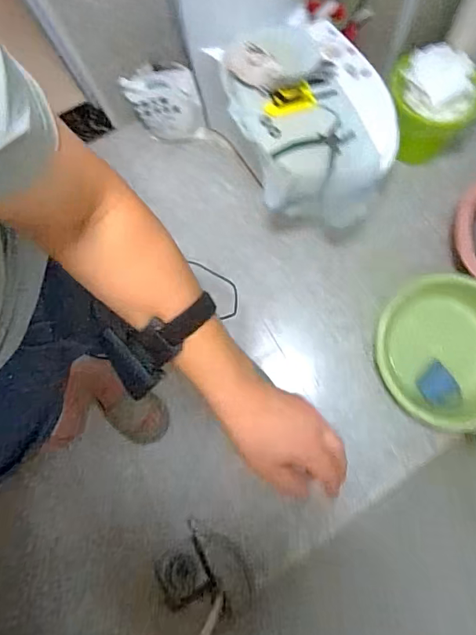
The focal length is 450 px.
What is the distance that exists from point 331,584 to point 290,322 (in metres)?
0.567

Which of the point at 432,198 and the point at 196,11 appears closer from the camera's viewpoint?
the point at 196,11

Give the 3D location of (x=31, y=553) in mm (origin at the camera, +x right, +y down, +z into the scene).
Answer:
(-436, 480, 1180)

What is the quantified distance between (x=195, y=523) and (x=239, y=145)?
1.011 m

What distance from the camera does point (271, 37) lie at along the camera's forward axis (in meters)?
0.998

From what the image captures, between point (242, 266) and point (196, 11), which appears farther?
point (242, 266)

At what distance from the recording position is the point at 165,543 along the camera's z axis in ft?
3.963

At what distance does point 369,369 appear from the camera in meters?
1.167

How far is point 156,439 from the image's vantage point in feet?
4.161

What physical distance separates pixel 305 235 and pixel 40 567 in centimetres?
97.7

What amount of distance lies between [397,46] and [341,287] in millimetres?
791

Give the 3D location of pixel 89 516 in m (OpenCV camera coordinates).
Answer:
(-0.332, 0.430, 1.224)

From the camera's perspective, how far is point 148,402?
127.6cm

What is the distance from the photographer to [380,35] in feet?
3.981

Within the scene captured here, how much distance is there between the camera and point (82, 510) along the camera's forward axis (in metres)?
1.224

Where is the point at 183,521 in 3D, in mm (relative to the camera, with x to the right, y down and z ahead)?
(-115, 451, 1219)

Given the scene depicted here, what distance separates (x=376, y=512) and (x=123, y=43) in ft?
4.503

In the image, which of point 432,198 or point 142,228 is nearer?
point 142,228

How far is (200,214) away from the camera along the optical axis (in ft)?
4.327

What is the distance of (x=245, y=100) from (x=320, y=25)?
300 mm

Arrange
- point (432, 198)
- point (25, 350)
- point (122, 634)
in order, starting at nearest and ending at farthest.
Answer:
point (25, 350) < point (122, 634) < point (432, 198)

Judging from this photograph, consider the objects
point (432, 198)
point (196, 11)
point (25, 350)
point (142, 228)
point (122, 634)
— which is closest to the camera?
point (142, 228)

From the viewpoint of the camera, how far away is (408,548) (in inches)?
40.94
